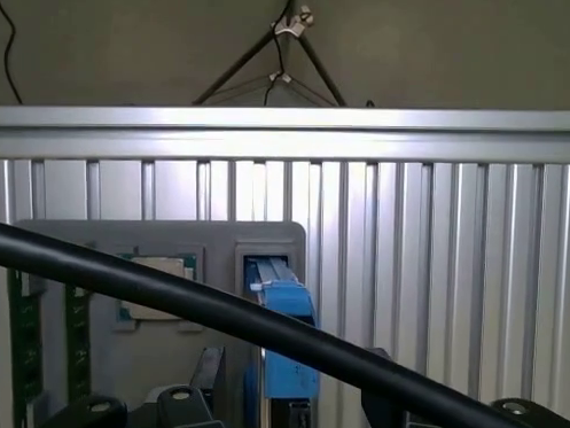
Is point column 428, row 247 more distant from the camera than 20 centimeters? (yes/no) Yes
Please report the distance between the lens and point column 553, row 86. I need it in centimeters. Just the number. 125.7
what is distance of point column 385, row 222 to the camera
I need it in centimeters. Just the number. 33.1
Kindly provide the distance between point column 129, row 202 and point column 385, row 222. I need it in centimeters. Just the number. 18.5
